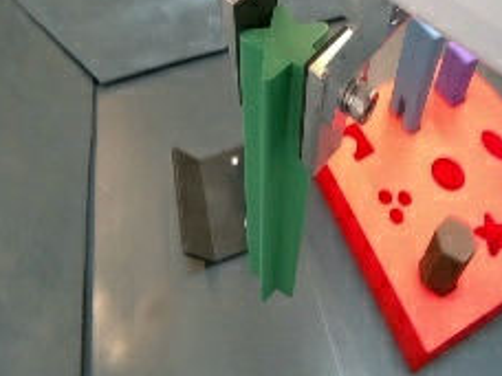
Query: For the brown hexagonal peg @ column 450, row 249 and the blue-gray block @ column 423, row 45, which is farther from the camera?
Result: The blue-gray block.
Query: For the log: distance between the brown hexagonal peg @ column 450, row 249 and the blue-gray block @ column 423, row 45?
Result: 0.158m.
